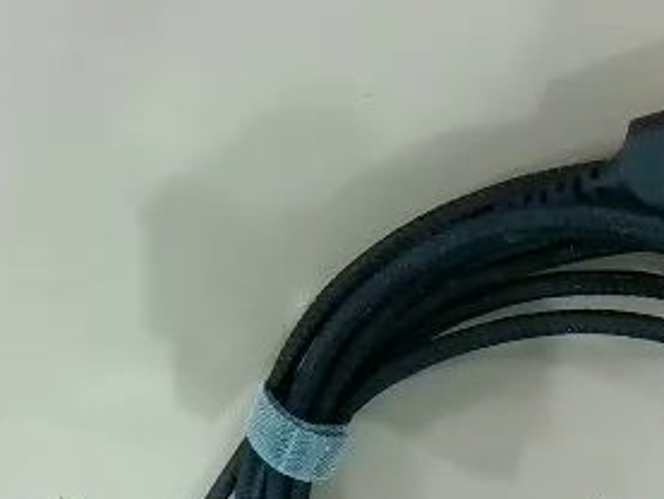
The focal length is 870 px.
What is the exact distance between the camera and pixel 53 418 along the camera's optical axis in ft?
0.610

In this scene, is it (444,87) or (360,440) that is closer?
(444,87)

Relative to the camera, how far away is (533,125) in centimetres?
15.0

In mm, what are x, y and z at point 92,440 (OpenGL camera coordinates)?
(-54, -42, -186)

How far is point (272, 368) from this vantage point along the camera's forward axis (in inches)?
6.79

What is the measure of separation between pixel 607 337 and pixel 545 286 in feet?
0.060

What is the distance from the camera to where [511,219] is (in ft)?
0.455

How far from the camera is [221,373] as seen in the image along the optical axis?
17.5cm

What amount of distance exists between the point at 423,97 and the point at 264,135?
3.0 centimetres

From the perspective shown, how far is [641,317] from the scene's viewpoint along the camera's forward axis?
0.484 ft

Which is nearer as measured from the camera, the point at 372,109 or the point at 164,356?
the point at 372,109

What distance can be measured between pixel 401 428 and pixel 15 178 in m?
0.094

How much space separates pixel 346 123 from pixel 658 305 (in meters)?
0.067

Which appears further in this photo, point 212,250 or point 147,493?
point 147,493

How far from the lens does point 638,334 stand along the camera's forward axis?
148mm

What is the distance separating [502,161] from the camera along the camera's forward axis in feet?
0.501

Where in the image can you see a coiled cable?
(439,279)

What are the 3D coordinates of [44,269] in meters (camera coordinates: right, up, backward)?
(-0.060, -0.004, -0.175)
